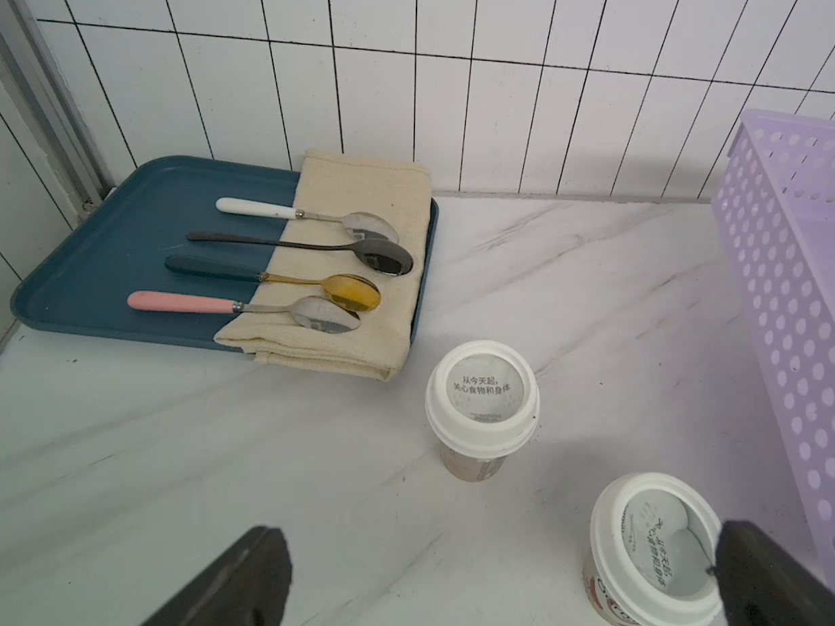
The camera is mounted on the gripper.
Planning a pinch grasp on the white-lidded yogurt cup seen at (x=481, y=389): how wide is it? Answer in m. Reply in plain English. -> Width-wise, the white-lidded yogurt cup seen at (x=481, y=389) comes in at 0.072m.
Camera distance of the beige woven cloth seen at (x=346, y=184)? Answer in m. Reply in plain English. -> From the look of it, the beige woven cloth seen at (x=346, y=184) is 0.471m from the camera.
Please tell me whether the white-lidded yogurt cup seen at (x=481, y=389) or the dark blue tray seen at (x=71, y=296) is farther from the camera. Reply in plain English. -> Comparing how far the white-lidded yogurt cup seen at (x=481, y=389) and the dark blue tray seen at (x=71, y=296) are from the camera, the farther is the dark blue tray.
